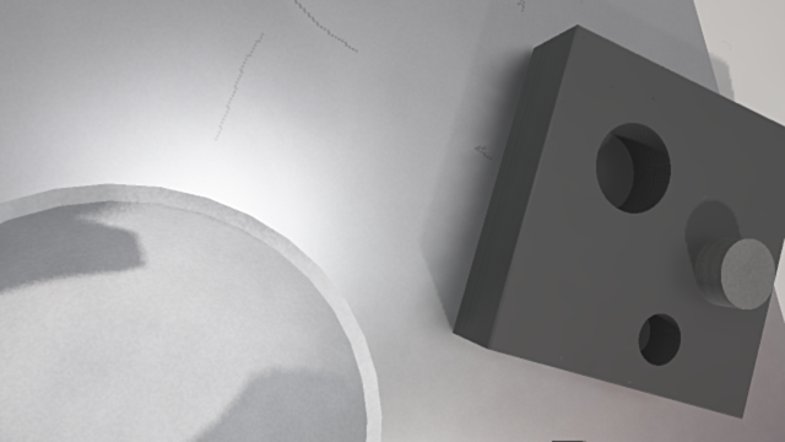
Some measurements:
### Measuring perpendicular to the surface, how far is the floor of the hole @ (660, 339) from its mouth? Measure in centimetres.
1.1

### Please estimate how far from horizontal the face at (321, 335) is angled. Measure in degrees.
61

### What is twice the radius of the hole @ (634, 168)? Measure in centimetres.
2.3

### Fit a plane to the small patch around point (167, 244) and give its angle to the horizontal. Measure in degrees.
53

